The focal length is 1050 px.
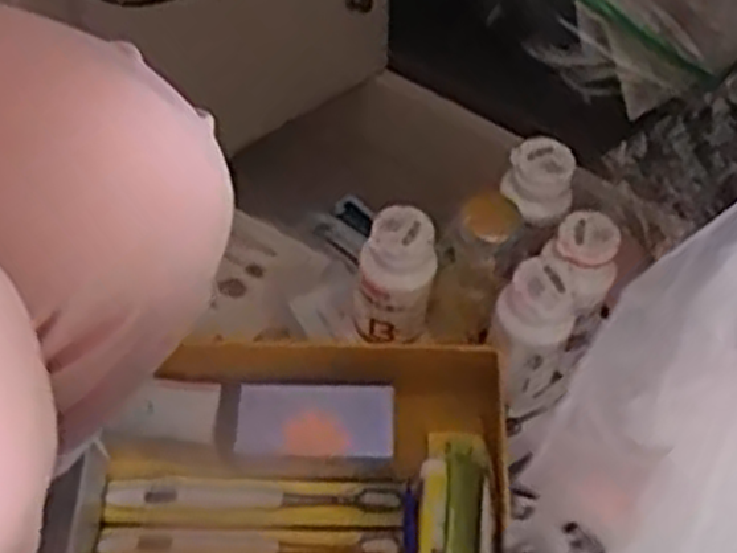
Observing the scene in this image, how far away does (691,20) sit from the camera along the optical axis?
87.7cm

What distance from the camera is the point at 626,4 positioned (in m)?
0.85

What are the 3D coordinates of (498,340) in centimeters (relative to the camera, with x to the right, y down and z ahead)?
(8.4, 4.1, 67.5)

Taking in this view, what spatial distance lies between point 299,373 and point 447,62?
38.2cm

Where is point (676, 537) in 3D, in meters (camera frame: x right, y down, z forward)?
(0.064, 0.054, 0.215)

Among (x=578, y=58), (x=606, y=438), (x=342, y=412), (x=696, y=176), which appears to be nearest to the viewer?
(x=606, y=438)

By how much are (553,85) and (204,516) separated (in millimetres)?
475

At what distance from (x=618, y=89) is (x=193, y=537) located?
0.50 metres

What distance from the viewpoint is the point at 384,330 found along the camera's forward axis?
2.368 feet

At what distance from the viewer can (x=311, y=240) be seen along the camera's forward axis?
3.009ft

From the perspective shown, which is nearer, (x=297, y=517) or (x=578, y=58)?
(x=297, y=517)

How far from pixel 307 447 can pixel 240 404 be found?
0.175 ft

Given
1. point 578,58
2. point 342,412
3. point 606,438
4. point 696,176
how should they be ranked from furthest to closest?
point 578,58 → point 696,176 → point 342,412 → point 606,438

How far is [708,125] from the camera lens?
0.79m

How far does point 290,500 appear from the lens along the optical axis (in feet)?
2.25

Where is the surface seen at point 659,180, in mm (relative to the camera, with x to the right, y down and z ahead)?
(221, -73, 789)

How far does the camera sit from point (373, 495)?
681 millimetres

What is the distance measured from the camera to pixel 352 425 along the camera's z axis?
0.67 meters

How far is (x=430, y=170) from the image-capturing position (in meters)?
0.97

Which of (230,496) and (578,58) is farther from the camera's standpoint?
(578,58)

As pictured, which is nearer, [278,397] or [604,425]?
[604,425]

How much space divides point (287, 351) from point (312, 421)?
0.171 ft

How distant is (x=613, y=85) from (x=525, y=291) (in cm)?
30.6
